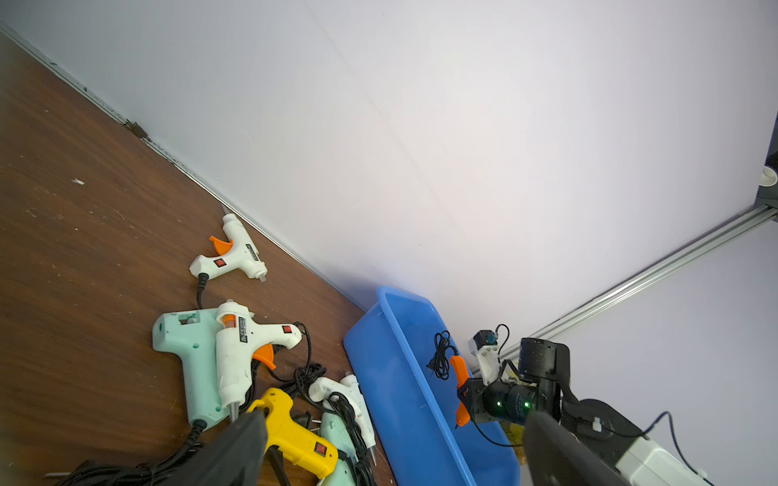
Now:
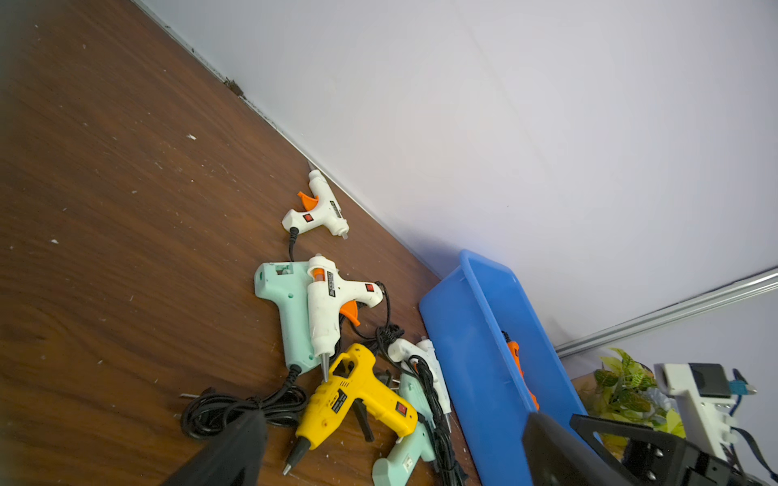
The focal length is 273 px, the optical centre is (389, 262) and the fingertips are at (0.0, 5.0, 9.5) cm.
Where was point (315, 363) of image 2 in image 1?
[223, 415]
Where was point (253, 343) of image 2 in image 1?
[148, 402]
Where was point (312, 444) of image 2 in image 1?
out of view
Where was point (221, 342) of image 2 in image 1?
[105, 407]
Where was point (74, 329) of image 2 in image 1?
out of view
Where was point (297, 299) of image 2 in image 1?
[204, 348]
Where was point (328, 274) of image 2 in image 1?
[240, 319]
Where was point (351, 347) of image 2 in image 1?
[266, 393]
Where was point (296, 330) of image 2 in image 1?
[201, 382]
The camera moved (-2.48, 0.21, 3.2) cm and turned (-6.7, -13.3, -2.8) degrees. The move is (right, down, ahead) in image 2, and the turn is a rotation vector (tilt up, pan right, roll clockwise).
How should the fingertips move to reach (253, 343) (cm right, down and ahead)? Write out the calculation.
Match in image 1: (148, 402)
Lens distortion: small
Corrected for the turn = (148, 402) rotated by (6.7, 13.3, 2.8) degrees = (246, 338)
Disparity in x = 246 - 253 = -7 px, too small to triangulate
Depth ≈ 25.9 cm
Right of the camera ≈ -12.9 cm
Down from the camera ≈ 7.2 cm
Offset = (right, down, depth) - fingertips = (-12.9, 7.2, 25.9) - (0.0, 5.0, 9.5) = (-12.9, 2.2, 16.4) cm
Would closing now pinch that exact spot? no
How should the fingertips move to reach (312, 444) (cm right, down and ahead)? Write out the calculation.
Match in image 1: out of view, so can't triangulate
Depth ≈ 23.5 cm
Right of the camera ≈ -6.6 cm
Down from the camera ≈ 14.7 cm
Offset = (right, down, depth) - fingertips = (-6.6, 14.7, 23.5) - (0.0, 5.0, 9.5) = (-6.6, 9.7, 14.0) cm
Would closing now pinch that exact spot? no
